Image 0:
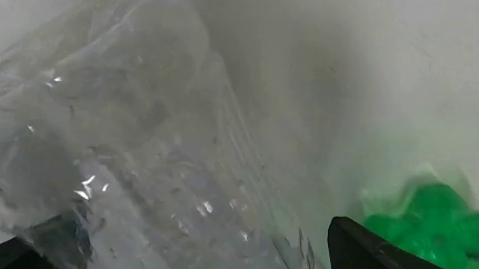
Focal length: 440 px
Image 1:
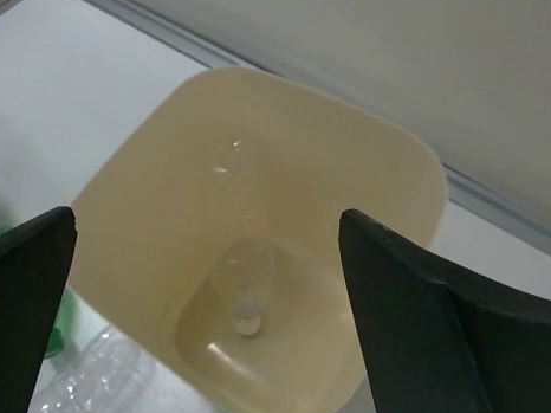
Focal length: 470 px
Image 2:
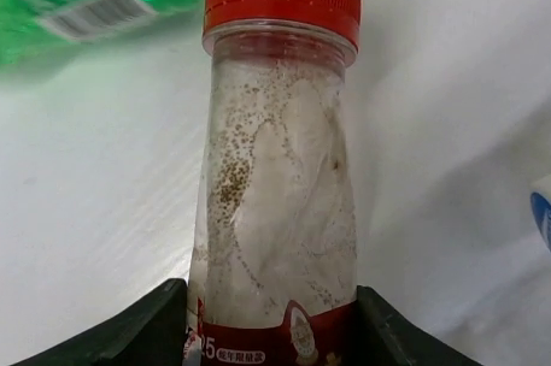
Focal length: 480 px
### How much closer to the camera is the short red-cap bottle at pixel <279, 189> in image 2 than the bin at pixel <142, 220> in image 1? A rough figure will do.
25 centimetres.

